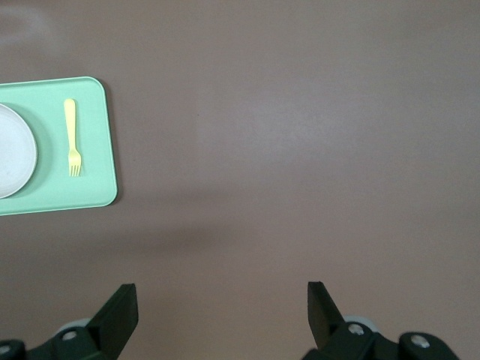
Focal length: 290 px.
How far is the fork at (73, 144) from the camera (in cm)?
59.1
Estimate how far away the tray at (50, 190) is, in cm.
59.1
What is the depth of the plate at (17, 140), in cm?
59.5
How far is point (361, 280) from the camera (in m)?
0.62
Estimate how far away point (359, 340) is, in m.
0.10
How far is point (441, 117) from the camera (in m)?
0.59
